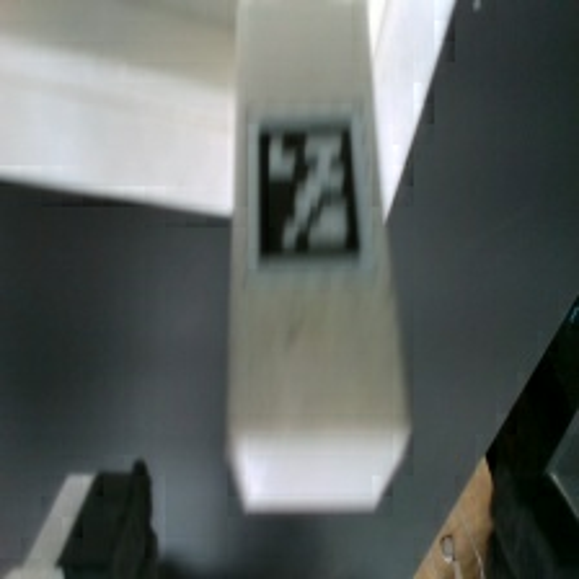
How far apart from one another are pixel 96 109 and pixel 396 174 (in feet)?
0.323

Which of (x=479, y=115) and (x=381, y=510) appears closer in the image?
(x=479, y=115)

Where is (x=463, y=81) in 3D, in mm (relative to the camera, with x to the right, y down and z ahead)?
(70, -47, 168)

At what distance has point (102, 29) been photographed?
0.128 metres

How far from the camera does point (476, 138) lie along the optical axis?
18.1cm

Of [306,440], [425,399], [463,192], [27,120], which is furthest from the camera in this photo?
[425,399]

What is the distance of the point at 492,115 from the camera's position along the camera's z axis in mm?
177

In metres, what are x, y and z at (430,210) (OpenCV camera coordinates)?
(0.065, -0.020, 0.195)

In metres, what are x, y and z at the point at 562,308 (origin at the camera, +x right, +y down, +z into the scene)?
(0.159, 0.008, 0.242)

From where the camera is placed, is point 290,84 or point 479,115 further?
point 479,115

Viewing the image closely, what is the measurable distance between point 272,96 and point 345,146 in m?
0.018

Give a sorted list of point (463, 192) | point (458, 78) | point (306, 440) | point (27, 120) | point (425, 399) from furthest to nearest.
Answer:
1. point (425, 399)
2. point (463, 192)
3. point (458, 78)
4. point (27, 120)
5. point (306, 440)

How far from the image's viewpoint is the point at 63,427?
0.741 ft

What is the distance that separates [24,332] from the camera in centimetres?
19.3

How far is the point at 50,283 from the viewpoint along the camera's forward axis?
183mm

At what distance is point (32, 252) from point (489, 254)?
21.7 cm

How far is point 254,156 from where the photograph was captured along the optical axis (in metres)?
0.088

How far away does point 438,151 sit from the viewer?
18.1 centimetres

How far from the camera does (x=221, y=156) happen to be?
0.435 ft

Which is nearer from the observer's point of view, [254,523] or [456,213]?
[456,213]

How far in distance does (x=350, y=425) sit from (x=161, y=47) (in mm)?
96

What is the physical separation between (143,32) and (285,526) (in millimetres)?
232

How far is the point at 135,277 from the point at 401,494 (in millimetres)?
219
